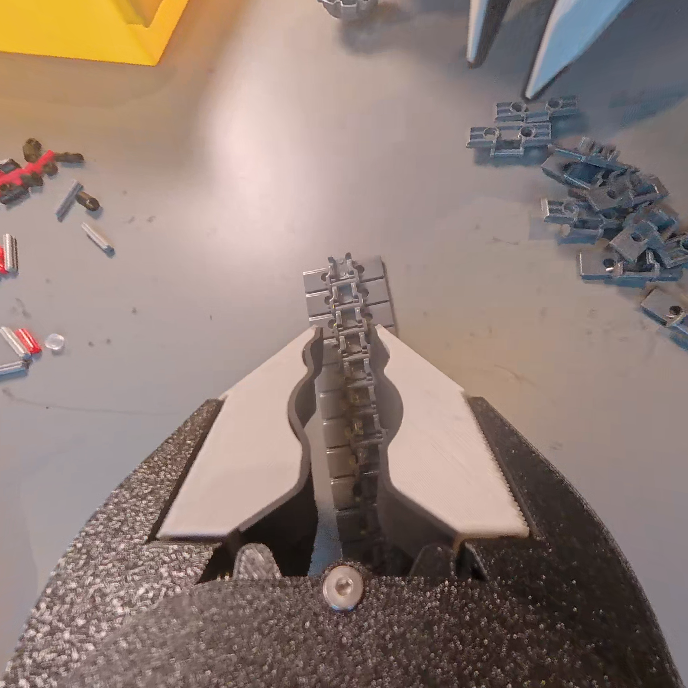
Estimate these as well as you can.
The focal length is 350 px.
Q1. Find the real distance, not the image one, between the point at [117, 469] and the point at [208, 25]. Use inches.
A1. Around 10.7 in

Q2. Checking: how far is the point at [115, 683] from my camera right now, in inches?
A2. Around 1.6 in

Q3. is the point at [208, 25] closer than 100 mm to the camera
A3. Nope

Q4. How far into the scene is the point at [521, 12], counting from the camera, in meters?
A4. Around 0.198 m

